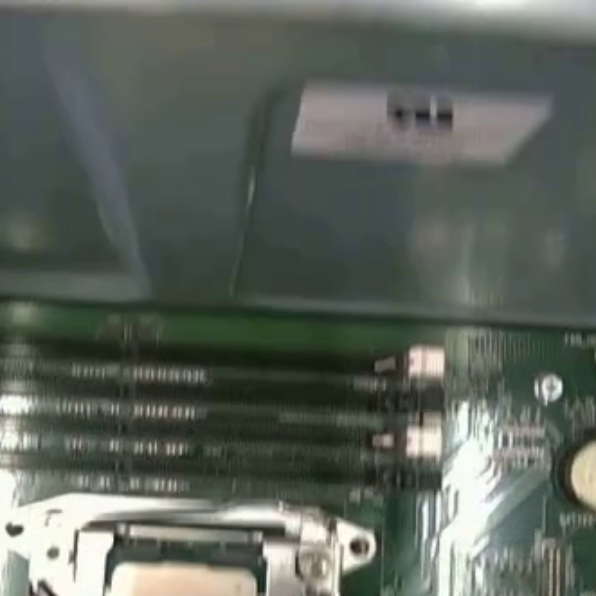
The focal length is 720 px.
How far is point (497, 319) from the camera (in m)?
0.198
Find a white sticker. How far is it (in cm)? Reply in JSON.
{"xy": [348, 121], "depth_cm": 9.1}
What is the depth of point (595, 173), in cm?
10.0
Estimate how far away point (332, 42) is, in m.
0.073
